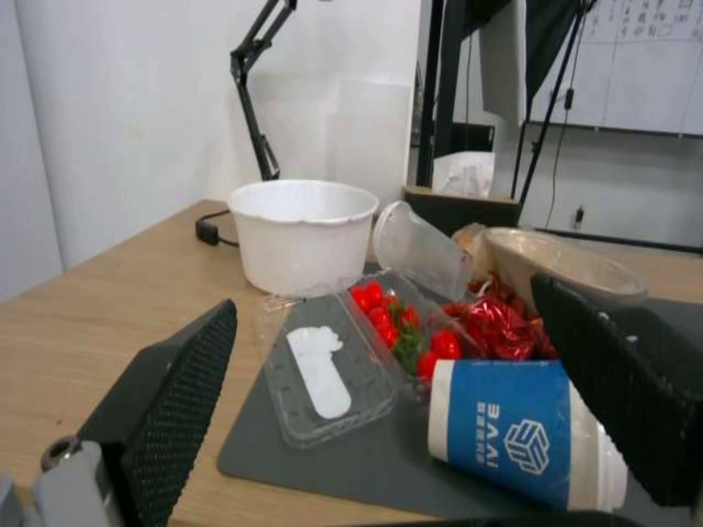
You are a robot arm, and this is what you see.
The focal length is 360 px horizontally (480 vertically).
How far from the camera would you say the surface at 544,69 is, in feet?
4

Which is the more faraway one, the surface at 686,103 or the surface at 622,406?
surface at 686,103

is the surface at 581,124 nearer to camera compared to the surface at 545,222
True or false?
true

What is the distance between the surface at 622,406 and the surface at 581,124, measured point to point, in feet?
9

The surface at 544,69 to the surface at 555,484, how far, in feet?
4

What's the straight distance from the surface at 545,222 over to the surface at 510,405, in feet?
10

